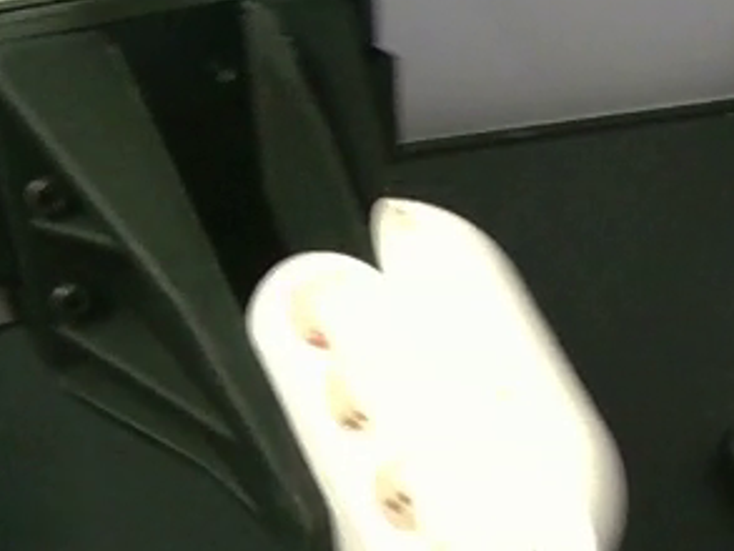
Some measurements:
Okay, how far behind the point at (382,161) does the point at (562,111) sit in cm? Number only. 77
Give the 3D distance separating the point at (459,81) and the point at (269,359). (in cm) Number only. 75
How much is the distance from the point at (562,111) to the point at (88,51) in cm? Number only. 81
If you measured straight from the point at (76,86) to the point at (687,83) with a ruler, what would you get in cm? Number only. 88
